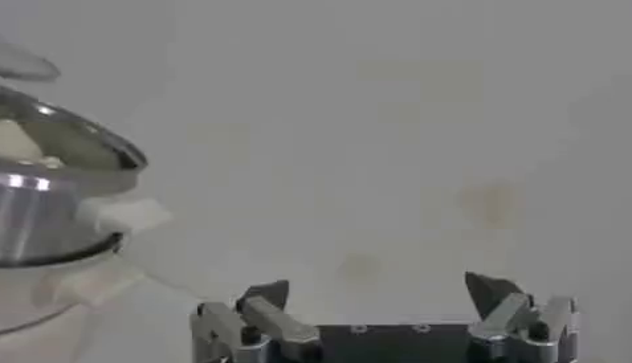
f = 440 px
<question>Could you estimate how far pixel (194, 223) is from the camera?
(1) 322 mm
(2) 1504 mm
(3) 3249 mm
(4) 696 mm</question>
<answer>(4) 696 mm</answer>
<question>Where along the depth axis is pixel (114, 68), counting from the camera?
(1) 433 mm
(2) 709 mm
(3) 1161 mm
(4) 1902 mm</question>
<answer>(2) 709 mm</answer>
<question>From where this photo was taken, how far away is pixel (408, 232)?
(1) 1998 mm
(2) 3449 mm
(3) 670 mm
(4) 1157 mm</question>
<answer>(3) 670 mm</answer>
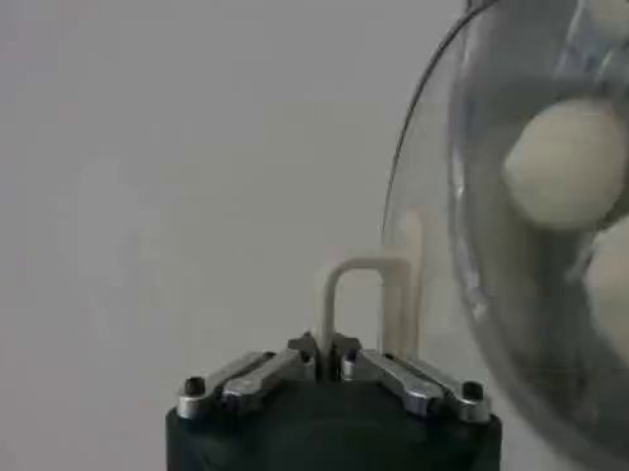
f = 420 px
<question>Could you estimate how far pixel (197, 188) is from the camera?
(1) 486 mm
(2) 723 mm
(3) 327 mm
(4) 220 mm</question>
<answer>(1) 486 mm</answer>
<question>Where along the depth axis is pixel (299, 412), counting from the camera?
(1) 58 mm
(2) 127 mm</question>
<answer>(2) 127 mm</answer>
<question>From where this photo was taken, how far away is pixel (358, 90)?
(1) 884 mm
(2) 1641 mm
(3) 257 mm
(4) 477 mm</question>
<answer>(4) 477 mm</answer>
